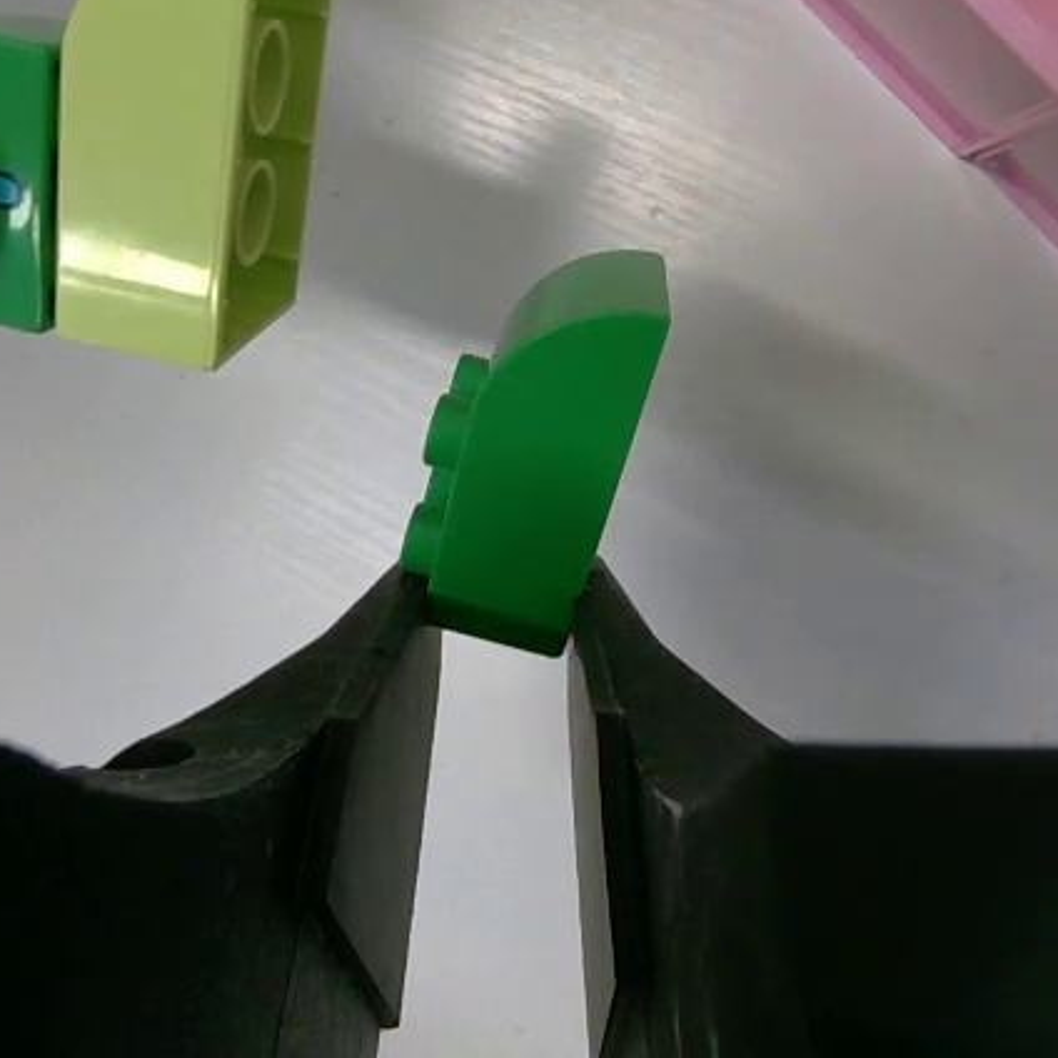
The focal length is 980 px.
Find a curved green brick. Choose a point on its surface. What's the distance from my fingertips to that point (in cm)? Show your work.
Where the fingertips would meet: pixel (502, 578), depth ≈ 14.9 cm
Curved green brick: pixel (545, 462), depth ≈ 11.5 cm
Forward = object depth − fingertip depth = 11.5 − 14.9 = -3.4 cm
Right of the fingertips ≈ 0.6 cm
Down from the fingertips ≈ -1.8 cm
Straight-line distance = √(forward² + right² + down²) = √((-3.4)² + 0.6² + (-1.8)²) = 3.9 cm
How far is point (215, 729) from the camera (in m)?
0.082
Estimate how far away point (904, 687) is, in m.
0.216
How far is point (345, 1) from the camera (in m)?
0.213
